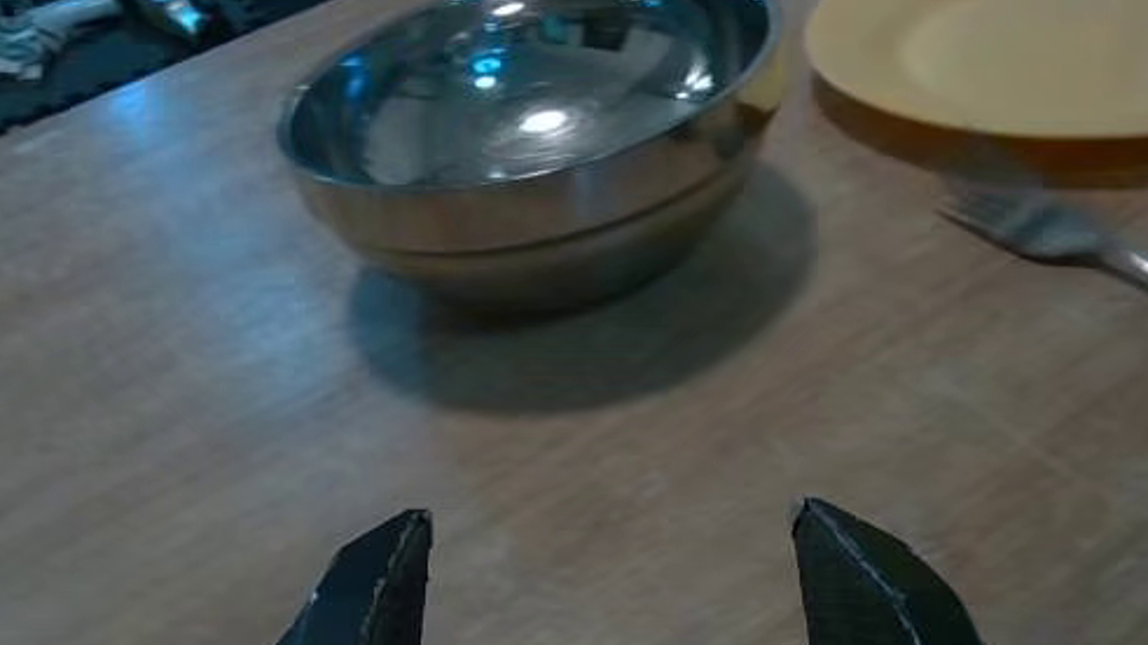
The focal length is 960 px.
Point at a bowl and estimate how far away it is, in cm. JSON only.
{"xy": [531, 143], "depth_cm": 33.7}
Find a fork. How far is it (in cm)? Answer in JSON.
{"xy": [1020, 218], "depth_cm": 30.0}
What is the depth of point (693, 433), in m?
0.263
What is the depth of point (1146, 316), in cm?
25.7
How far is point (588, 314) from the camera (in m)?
0.315
